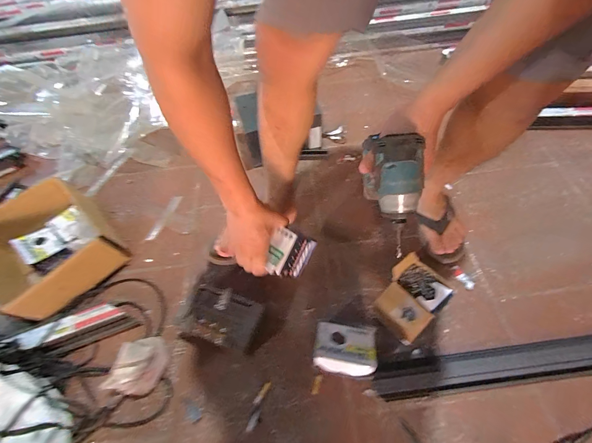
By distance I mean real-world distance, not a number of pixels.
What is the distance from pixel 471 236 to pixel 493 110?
44.9 centimetres

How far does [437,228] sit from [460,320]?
0.798ft

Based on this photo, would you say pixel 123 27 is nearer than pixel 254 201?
No

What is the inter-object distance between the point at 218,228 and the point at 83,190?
61.3 centimetres

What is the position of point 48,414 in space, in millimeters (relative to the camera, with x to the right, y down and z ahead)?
(-554, 432, 596)

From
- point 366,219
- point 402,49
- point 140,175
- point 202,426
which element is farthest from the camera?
point 402,49

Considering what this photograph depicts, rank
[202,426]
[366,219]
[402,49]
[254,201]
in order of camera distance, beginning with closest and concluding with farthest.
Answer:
[254,201], [202,426], [366,219], [402,49]

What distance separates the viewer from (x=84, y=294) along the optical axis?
29.44 inches

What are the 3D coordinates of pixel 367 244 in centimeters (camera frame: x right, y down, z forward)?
(21.3, 6.9, 78.8)

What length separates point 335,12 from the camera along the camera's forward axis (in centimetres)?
39.8

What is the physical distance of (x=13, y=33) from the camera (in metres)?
1.63

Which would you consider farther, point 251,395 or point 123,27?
point 123,27

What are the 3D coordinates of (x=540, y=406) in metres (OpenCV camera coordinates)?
(0.522, 0.396, 0.568)

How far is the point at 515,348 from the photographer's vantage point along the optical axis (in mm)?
615

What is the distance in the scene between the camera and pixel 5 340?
2.159 ft

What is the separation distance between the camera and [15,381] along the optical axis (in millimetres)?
606

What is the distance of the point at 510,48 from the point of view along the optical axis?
0.905 feet

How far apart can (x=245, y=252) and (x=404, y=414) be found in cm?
49.8

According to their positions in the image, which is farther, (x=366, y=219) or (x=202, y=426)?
(x=366, y=219)

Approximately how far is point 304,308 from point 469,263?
475mm

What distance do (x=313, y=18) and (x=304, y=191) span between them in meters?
0.54

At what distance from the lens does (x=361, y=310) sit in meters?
0.68

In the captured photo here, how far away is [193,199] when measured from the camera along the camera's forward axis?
3.022 feet
